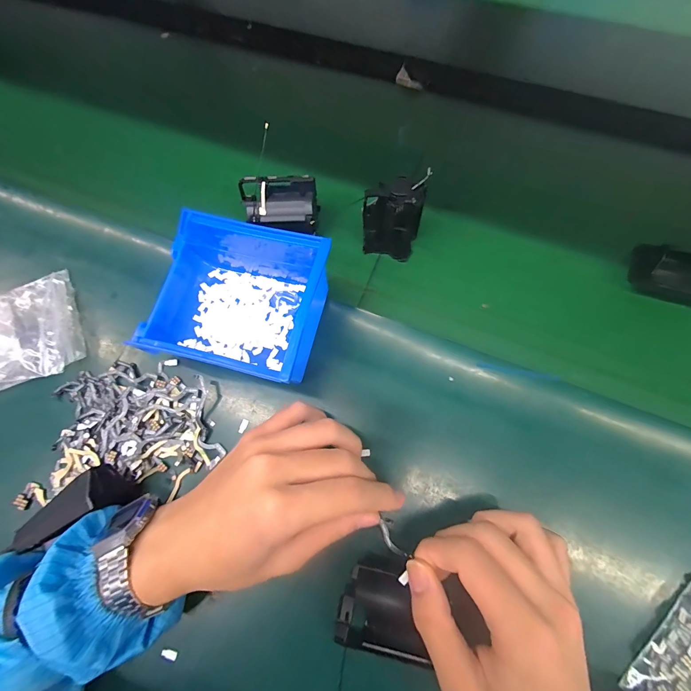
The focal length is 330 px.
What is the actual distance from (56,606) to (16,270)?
1.053 feet

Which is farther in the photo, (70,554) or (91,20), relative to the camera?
(91,20)

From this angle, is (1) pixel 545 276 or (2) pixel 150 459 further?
(1) pixel 545 276

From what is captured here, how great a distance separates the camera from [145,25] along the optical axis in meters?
0.460

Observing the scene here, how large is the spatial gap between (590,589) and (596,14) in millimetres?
903

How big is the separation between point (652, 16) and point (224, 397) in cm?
95.3

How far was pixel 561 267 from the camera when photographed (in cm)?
33.8

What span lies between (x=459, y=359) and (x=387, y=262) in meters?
0.117

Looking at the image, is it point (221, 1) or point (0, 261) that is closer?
point (0, 261)

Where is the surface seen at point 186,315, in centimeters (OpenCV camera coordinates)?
(-13.9, -2.7, 29.2)

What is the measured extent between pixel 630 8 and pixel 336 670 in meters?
1.042

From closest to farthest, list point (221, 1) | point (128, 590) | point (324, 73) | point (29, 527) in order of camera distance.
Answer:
point (128, 590) < point (29, 527) < point (324, 73) < point (221, 1)

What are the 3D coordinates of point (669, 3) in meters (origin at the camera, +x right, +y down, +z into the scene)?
(0.553, -0.583, 0.571)

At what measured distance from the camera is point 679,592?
0.225 meters

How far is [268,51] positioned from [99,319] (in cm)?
39.6

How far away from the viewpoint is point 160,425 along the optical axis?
27.8cm

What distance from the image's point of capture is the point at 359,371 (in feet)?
0.938

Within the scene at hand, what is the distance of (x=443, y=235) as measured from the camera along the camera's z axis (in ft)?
1.092

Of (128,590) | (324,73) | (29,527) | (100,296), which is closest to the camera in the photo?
(128,590)

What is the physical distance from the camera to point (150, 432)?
10.89 inches

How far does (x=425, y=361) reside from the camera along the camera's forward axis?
0.282 meters

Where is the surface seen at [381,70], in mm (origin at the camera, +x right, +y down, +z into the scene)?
(44, -338, 411)

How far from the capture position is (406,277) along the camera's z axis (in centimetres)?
32.9
